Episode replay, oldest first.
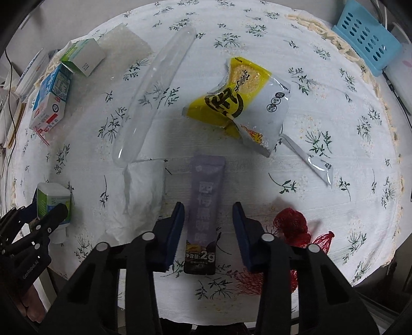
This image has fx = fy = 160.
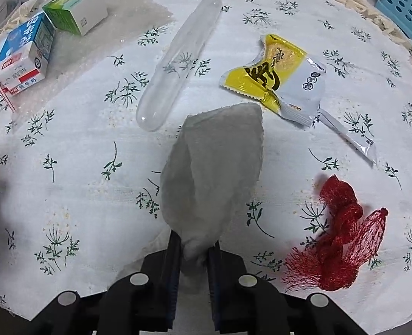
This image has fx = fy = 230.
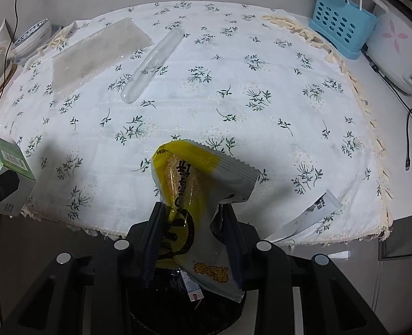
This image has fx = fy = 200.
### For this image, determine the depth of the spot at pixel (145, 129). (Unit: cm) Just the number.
25

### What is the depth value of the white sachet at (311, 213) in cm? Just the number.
20

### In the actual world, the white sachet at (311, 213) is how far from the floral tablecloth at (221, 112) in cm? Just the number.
17

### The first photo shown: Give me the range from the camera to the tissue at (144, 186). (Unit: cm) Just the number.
13

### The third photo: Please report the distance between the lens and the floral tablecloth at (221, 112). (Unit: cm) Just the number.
25

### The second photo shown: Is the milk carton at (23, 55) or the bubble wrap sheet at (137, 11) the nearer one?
milk carton

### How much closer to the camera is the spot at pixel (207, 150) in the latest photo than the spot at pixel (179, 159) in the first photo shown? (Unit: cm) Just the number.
2

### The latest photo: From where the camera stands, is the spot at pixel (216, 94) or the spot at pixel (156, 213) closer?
spot at pixel (156, 213)

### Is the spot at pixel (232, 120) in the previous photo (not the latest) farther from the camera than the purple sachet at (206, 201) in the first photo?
nope

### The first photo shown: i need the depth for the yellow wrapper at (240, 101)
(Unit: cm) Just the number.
14

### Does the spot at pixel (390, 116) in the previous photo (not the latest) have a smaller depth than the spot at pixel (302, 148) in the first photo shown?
nope

